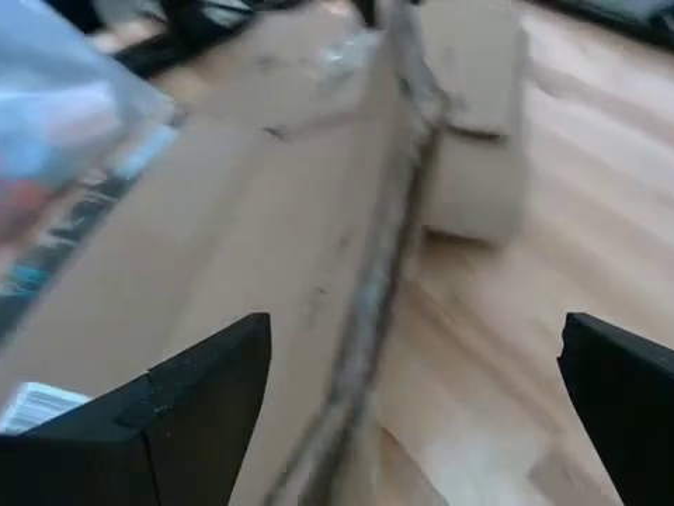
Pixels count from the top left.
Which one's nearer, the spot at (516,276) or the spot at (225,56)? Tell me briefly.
the spot at (516,276)
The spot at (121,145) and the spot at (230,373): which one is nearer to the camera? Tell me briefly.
The spot at (230,373).
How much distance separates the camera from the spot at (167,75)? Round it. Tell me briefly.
Maybe 24 inches.
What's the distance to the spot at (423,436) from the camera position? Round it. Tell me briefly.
Looks like 12 inches.
